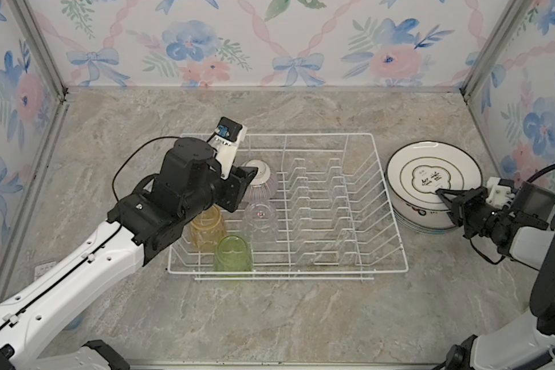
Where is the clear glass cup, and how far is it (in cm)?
(260, 219), 85.4 cm
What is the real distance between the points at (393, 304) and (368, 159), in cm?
30.8
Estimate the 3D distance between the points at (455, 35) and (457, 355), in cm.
78.8
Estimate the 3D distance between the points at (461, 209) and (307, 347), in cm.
40.4
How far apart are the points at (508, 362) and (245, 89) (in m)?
0.856
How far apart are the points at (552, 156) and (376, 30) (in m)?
0.494
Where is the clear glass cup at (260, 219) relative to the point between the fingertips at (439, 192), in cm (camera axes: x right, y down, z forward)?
-40.1, 4.1, -9.5
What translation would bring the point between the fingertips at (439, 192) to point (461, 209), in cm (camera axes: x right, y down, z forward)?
-0.3, 2.0, -10.1
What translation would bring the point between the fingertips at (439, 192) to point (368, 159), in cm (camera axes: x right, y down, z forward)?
-14.9, -7.1, 2.5
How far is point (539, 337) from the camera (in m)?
0.513
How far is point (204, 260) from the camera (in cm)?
91.0
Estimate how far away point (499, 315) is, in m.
0.844
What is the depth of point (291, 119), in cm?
116.6
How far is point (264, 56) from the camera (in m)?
1.179
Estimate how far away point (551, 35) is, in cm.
95.6
